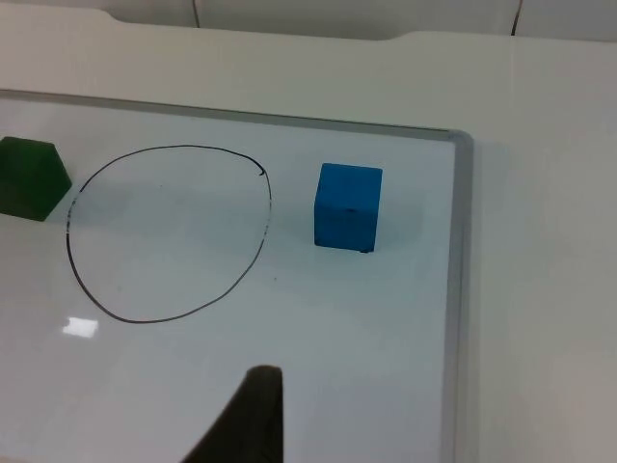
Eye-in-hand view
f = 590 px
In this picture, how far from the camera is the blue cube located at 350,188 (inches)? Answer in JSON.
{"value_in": 17.7}
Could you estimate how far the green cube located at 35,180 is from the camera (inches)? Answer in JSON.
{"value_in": 19.5}
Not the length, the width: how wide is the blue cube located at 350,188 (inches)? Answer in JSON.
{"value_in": 1.9}
